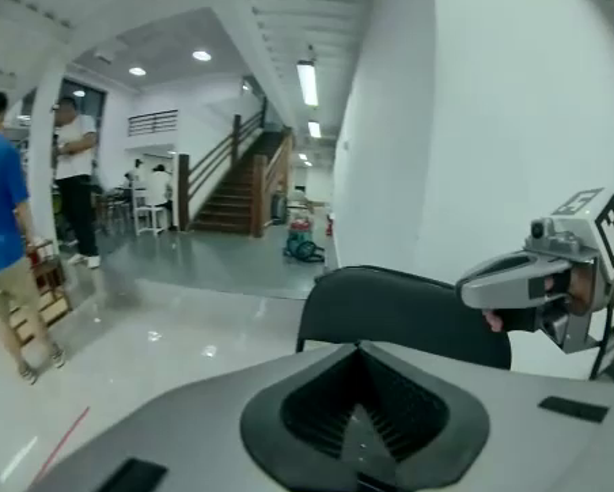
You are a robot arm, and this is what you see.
1. For this image, is the camera closer to the spot at pixel <199, 366> or not, when compared with the spot at pixel <231, 326>? Reply YES or NO.
YES
2. Measure the spot at pixel <185, 374> to the spot at pixel <321, 322>, straight line. (in meters)
Around 1.25 metres, point to point.
3. Distance of the spot at pixel <368, 325> from the lens (meters)?
Roughly 0.38 metres from the viewpoint.
4. How far is the spot at pixel <321, 322> from where the picture was taken (meters)?
Its depth is about 0.44 metres.
5. What distance is there between the spot at pixel <231, 326> and the spot at pixel <306, 55> (meters)?
The distance is about 3.27 metres.
6. Need depth of the spot at pixel <306, 55> from the camera. (in meters)
Maybe 2.18 metres.
7. Which one is closer to the lens, the spot at pixel <246, 261> or the spot at pixel <185, 374>, in this image?
The closer one is the spot at pixel <185, 374>.
